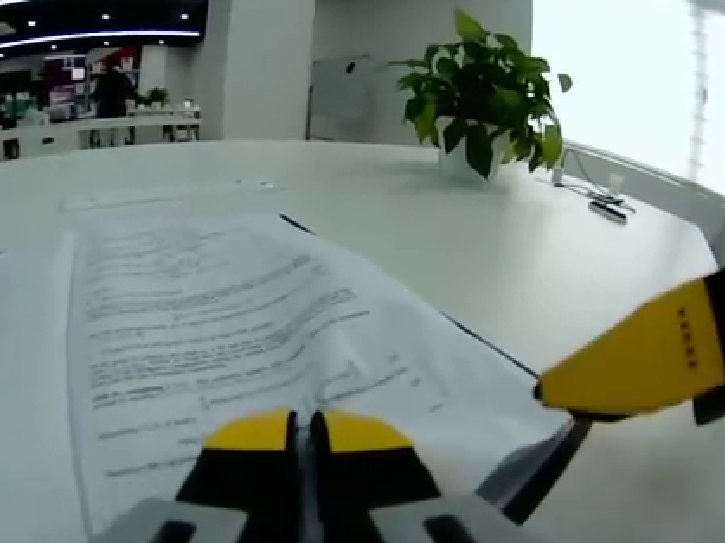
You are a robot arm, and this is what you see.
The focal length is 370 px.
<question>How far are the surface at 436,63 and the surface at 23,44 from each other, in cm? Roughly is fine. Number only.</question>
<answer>706</answer>
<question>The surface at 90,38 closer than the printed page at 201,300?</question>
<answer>No</answer>
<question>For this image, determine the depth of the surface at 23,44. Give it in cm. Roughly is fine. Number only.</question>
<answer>312</answer>
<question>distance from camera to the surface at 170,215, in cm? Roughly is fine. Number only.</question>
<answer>32</answer>
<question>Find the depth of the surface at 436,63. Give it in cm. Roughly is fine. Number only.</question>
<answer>69</answer>
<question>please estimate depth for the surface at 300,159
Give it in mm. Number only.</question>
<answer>702</answer>
